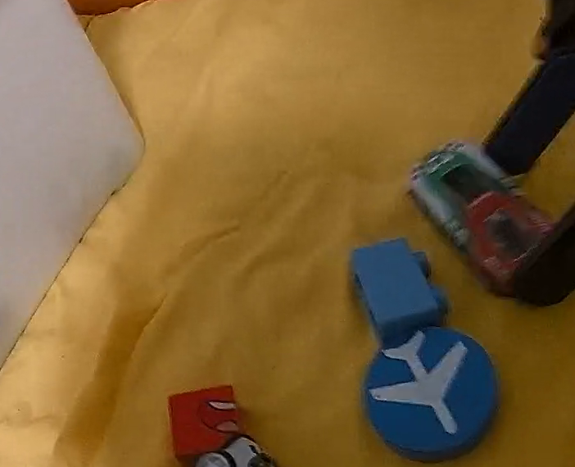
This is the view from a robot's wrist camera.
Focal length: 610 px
> What's the z-distance of the spot at <362, 65> from the camera, in m?
0.282
> What's the distance from my viewpoint to the spot at <14, 378>, in m?
0.232
> Between the spot at <160, 362> and the spot at <97, 293>, what's closest to the camera?
spot at <160, 362>
> Need depth of the spot at <25, 39> from the camera. Give it in m.
0.223
> The spot at <9, 412> is how far from the camera, in m?
0.220
> what depth is the spot at <294, 293> at
Give it in m.
0.210
